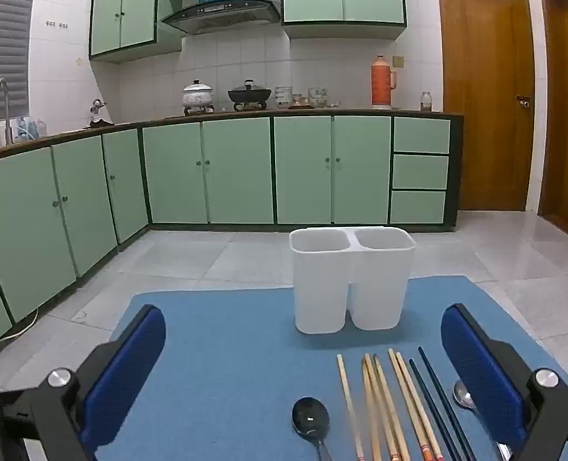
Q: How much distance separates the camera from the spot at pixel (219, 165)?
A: 214 centimeters
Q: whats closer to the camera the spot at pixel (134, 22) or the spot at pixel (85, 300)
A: the spot at pixel (85, 300)
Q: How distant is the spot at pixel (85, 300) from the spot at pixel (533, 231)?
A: 291 centimeters
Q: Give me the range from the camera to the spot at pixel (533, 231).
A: 200 centimeters
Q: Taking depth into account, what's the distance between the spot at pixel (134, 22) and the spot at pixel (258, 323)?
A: 247 centimeters
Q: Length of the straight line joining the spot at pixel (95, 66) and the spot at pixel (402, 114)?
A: 237 centimeters
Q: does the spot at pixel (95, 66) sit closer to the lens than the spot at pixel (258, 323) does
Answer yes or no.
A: no
